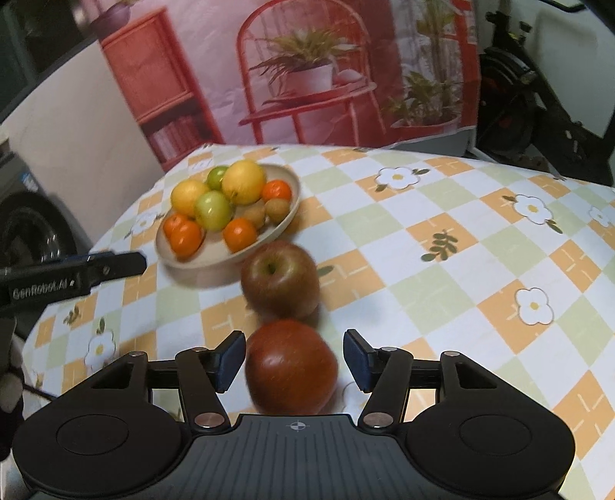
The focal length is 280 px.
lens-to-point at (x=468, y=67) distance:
0.750 meters
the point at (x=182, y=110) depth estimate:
0.689 meters
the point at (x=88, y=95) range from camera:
0.745 meters
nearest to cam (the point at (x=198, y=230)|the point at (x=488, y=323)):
the point at (x=488, y=323)
